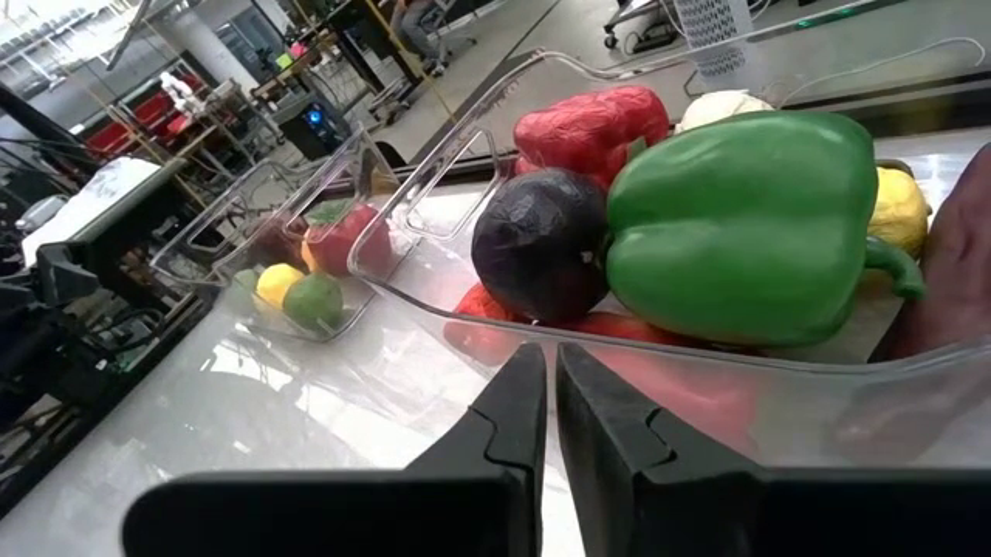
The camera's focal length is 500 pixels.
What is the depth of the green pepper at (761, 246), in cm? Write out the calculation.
Actual span: about 7.4 cm
Edges: (749, 112), (770, 346)
Span in pixels = sqrt((770 - 749)^2 + (346 - 112)^2) = 235 px
Depth = focal length * actual span / span in pixels = 500 * 7.4 / 235 = 15.7 cm
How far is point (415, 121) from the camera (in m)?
3.500
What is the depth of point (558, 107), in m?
0.255
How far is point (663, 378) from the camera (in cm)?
18.1
